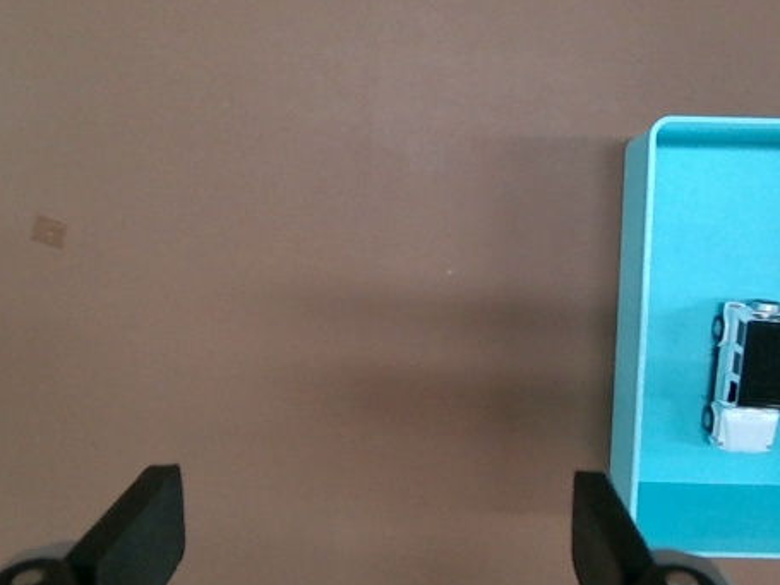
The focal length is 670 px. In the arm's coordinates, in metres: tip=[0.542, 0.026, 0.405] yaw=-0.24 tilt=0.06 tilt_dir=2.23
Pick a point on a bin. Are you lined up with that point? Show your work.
Bin: at (630, 330)
Spot straight below the gripper: (433, 279)
Gap right in the picture ≈ 0.152 m
Gap up in the picture ≈ -0.034 m
Picture right, in the arm's axes = (cos(yaw), sin(yaw)) = (cos(-0.24), sin(-0.24)) = (0.971, -0.238)
Picture up, in the arm's axes = (-sin(yaw), cos(yaw)) = (0.238, 0.971)
Move = gap right × picture right + gap up × picture up = 0.152 × (0.971, -0.238) + (-0.034) × (0.238, 0.971) = (0.140, -0.069) m
Target = tip + move = (0.542, 0.026) + (0.140, -0.069) = (0.682, -0.043) m
Distance to move = √(0.140² + (-0.069)²) = 0.156 m
Lined up (within 0.02 m)? 0.156 ≥ 0.02, so no
